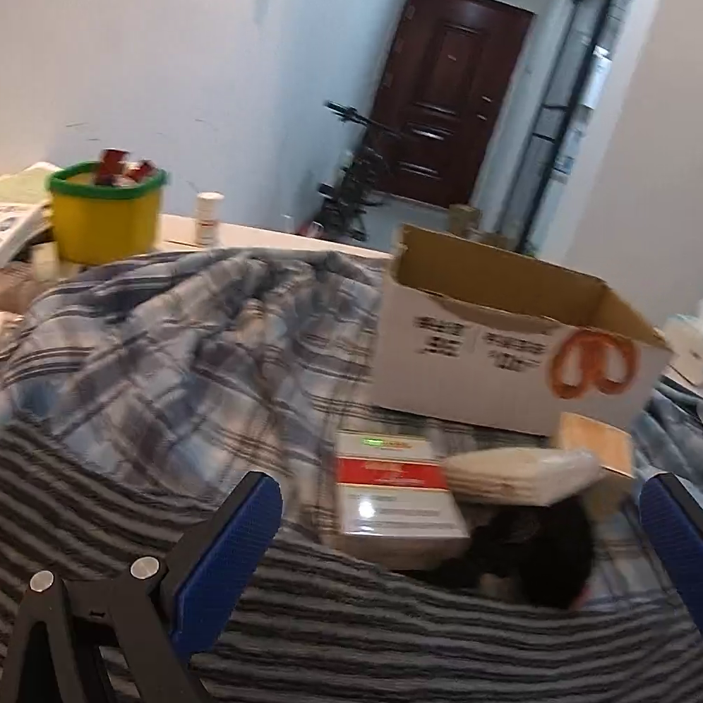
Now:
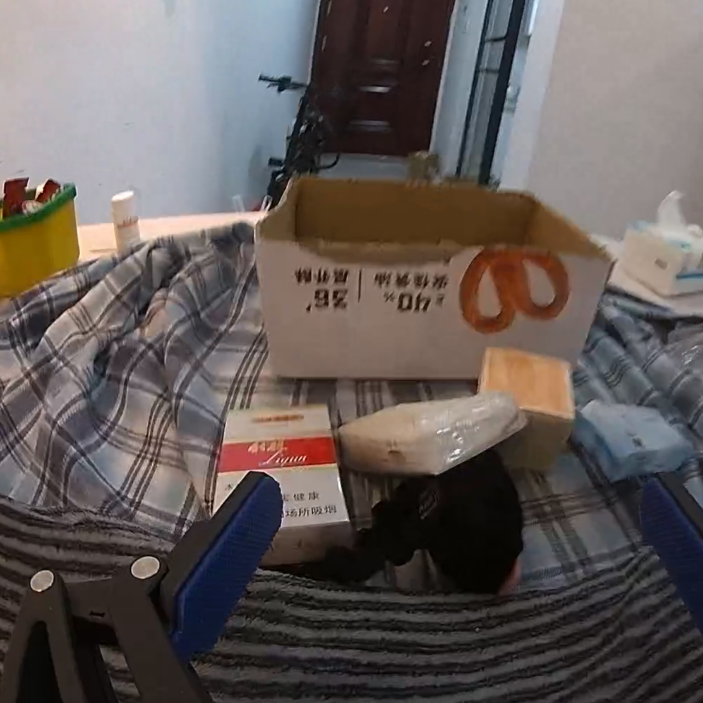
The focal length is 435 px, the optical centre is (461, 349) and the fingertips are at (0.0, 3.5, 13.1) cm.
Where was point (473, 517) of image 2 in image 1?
[562, 547]
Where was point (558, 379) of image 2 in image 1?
[622, 446]
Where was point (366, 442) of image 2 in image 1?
[473, 474]
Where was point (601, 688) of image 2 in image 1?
[651, 687]
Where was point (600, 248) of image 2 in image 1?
[665, 340]
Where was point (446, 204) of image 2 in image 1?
[535, 277]
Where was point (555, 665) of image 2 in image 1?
[614, 667]
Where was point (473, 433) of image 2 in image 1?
[571, 478]
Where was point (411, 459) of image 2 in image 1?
[521, 492]
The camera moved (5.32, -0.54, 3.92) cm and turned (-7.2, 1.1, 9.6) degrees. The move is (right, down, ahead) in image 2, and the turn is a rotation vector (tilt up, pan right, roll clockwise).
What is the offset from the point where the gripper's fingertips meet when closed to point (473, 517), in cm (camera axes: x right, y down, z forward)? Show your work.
Same point in image 1: (562, 547)
Lens distortion: too large to triangulate
Estimated depth ≈ 15.9 cm
Right of the camera ≈ 0.5 cm
Down from the camera ≈ 6.5 cm
Offset = (right, down, depth) - fingertips = (0.5, 6.5, 15.9) - (0.0, 3.5, 13.1) = (0.5, 3.0, 2.8) cm
Would closing now pinch that exact spot? no
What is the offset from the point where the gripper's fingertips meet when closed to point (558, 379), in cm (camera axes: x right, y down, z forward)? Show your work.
Same point in image 1: (622, 446)
Lens distortion: too large to triangulate
Estimated depth ≈ 23.5 cm
Right of the camera ≈ 5.4 cm
Down from the camera ≈ 1.6 cm
Offset = (right, down, depth) - fingertips = (5.4, 1.6, 23.5) - (0.0, 3.5, 13.1) = (5.4, -1.9, 10.4) cm
Would closing now pinch that exact spot? no
